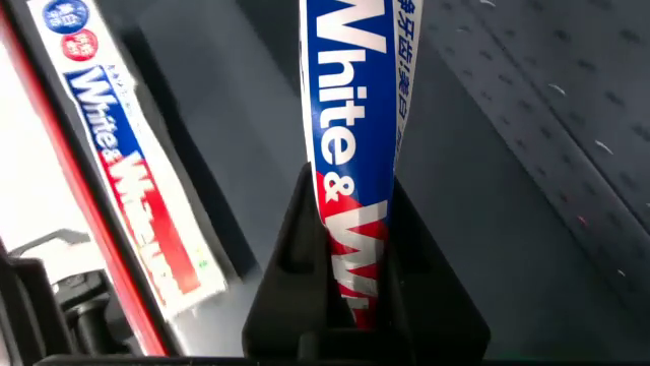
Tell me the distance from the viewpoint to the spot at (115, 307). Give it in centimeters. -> 79.6 cm
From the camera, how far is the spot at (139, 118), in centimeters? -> 19.9 cm
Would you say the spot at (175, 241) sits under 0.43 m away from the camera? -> yes
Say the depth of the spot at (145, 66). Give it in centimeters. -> 28.3 cm
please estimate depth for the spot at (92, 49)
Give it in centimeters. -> 20.8 cm
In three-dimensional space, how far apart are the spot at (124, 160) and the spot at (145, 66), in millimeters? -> 133 mm
